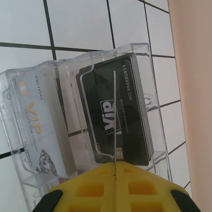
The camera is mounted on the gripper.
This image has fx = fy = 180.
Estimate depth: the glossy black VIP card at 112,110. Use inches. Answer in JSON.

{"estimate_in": 5.5}

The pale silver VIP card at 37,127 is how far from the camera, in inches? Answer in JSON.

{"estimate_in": 5.5}

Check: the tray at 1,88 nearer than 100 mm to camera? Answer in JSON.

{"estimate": false}

